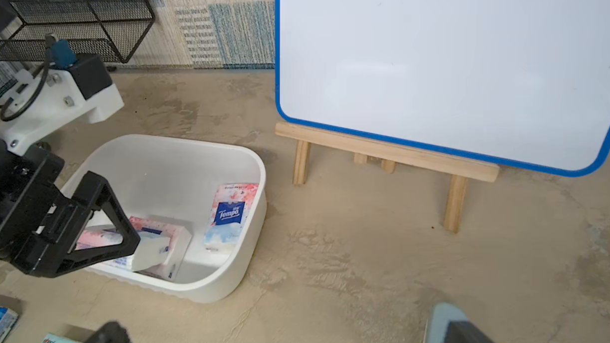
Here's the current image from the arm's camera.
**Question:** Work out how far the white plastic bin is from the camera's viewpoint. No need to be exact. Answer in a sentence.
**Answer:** The range from the camera to the white plastic bin is 18 inches.

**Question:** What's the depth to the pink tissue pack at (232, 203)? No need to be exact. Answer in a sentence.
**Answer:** The range from the camera to the pink tissue pack at (232, 203) is 16 inches.

